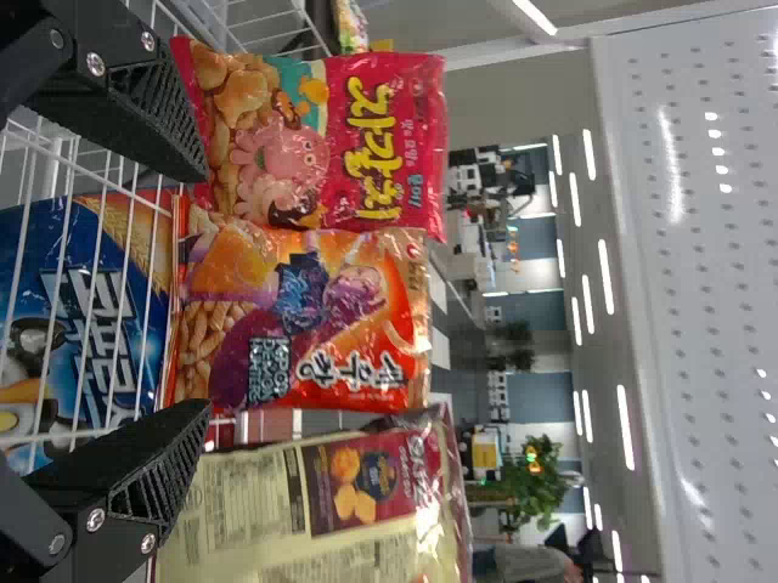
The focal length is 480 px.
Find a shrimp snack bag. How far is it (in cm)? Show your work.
Location: (311, 318)
Endpoints: (183, 306), (428, 320)
Apparent span = sqrt((428 - 183)^2 + (320 - 306)^2) = 245 px
True span ≈ 18.9 cm
Distance from the camera = focal length * true span / apparent span = 480 * 18.9 / 245 = 37.0 cm
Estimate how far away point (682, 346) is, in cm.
36.2
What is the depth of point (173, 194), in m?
0.363
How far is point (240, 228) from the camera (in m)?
0.360
